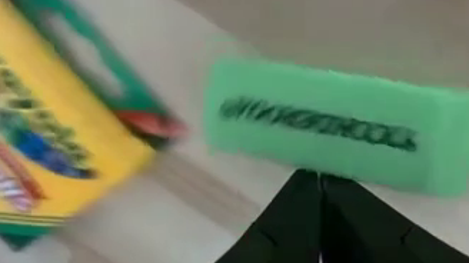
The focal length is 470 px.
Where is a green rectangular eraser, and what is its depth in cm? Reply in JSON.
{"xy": [371, 129], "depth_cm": 9.5}
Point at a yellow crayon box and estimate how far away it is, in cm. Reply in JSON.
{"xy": [17, 137], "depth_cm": 14.7}
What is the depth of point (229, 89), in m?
0.102
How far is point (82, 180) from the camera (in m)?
0.146
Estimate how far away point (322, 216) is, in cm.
8.6
